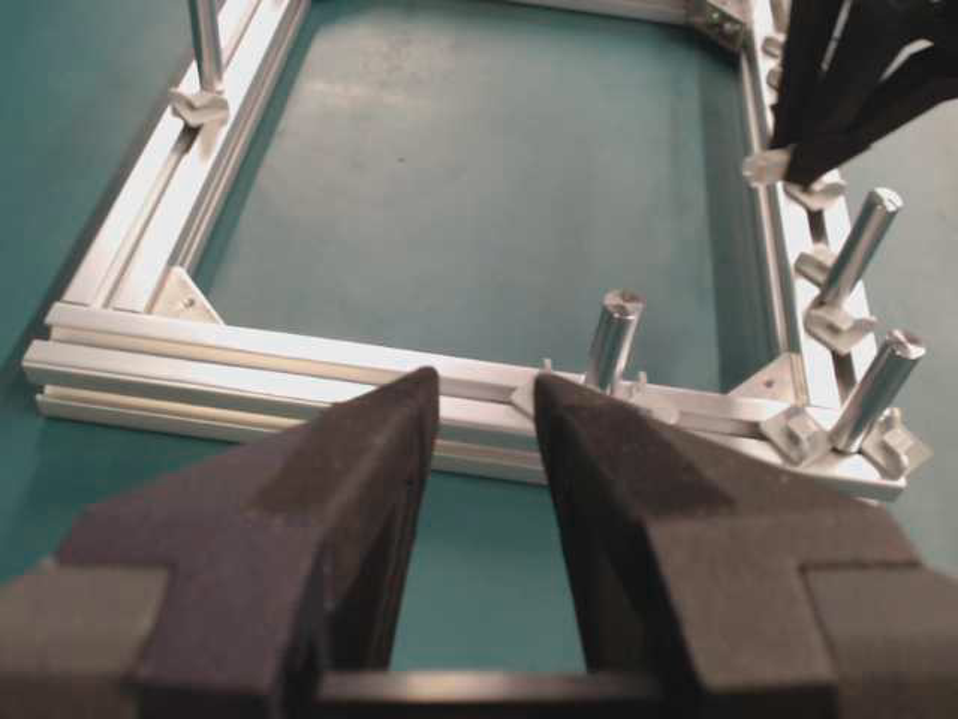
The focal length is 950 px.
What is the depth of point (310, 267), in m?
0.40
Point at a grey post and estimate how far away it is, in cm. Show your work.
Pixel: (873, 396)
Endpoints: (860, 381), (890, 402)
Size in pixels = √((890 - 860)² + (402 - 381)²) = 37 px
Physical size ≈ 1.1 cm
Depth = focal length × physical size / size in pixels = 950 × 1.1 / 37 = 28.2 cm
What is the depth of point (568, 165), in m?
0.46
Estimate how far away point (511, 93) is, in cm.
49.8
